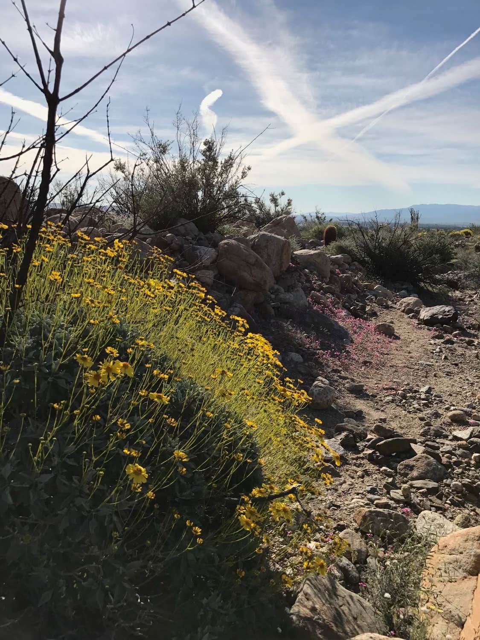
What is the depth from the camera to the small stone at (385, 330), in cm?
896.1
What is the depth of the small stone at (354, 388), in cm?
648.0
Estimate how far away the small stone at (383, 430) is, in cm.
506.2
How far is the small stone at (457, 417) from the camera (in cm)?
560.5
